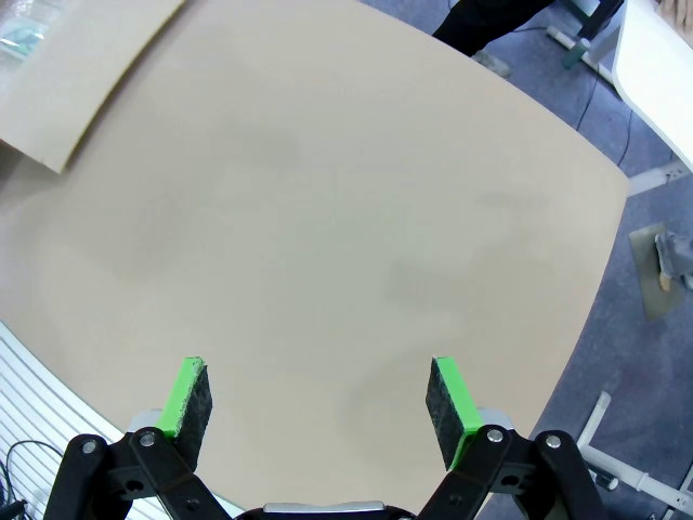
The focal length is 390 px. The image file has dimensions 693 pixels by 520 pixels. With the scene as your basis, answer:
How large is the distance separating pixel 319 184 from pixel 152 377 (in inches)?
10.88

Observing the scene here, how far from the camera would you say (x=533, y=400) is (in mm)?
403

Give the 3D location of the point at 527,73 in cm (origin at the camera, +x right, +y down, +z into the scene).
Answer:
(78.6, -84.6, 143.9)

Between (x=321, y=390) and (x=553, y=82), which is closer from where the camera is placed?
(x=321, y=390)

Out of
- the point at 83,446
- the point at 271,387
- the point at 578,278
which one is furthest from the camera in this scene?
the point at 578,278

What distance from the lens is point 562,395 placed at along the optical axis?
4.403 feet

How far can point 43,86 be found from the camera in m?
0.340

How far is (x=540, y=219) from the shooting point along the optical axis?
1.391 feet

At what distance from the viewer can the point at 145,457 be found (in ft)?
0.258

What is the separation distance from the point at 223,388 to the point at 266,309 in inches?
3.78

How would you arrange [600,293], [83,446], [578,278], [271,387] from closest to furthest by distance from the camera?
[83,446], [271,387], [578,278], [600,293]

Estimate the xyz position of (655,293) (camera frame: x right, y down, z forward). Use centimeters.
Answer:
(143.2, 12.0, 142.1)

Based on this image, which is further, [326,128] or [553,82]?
[553,82]

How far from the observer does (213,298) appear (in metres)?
0.388

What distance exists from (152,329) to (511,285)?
0.397 meters

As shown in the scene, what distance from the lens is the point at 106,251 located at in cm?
38.2

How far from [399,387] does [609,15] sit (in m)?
2.036

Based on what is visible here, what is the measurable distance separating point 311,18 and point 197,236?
11.73 inches

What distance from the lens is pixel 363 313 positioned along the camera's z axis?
1.309 feet

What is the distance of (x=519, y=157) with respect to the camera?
42.9cm

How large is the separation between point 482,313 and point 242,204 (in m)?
0.283

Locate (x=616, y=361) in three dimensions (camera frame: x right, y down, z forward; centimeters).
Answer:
(115.9, 40.5, 137.7)
